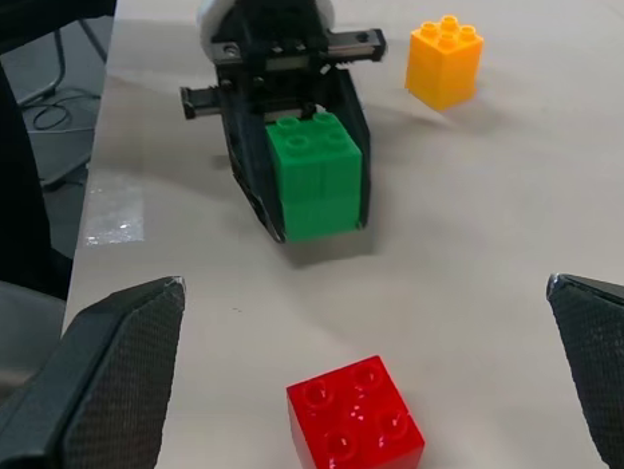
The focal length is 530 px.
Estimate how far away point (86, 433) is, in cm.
6.0
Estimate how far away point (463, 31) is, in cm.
29.1
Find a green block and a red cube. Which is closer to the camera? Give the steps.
Green block: pixel (316, 157), depth: about 19.6 cm
Red cube: pixel (355, 433), depth: about 14.2 cm
Compare the depths: 14.2 < 19.6
Closer: red cube
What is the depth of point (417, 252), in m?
0.226
